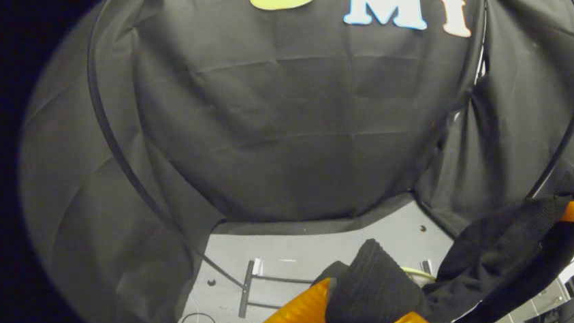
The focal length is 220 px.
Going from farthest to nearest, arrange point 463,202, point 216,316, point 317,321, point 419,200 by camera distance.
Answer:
1. point 419,200
2. point 463,202
3. point 216,316
4. point 317,321

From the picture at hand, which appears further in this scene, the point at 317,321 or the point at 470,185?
the point at 470,185

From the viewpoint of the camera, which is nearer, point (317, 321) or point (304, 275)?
point (317, 321)

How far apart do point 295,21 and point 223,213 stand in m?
1.100

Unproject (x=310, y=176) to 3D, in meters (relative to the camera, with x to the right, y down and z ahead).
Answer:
(0.108, 0.076, 0.984)

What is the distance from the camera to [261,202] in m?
1.061

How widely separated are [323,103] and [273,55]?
30.8 centimetres

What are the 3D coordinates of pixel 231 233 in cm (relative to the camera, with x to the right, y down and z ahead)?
(-32.5, 44.0, 113.0)

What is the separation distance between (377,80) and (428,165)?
0.648 meters

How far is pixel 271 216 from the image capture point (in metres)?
1.113

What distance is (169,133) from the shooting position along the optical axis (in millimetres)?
859

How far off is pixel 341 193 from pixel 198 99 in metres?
0.821

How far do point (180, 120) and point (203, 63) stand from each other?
11.06 inches

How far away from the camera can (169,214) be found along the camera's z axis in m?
0.856

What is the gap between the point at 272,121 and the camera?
0.881 meters

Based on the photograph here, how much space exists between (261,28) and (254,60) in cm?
15.4

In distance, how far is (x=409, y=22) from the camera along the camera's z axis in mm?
693

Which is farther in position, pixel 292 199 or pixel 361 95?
pixel 292 199

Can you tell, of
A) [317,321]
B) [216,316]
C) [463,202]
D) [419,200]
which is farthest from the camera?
[419,200]

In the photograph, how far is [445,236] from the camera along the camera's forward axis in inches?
32.24

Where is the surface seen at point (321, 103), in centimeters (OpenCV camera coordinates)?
(13.1, -27.1, 85.4)

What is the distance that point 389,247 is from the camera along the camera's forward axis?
0.874 meters

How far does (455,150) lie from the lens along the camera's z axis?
3.074 ft
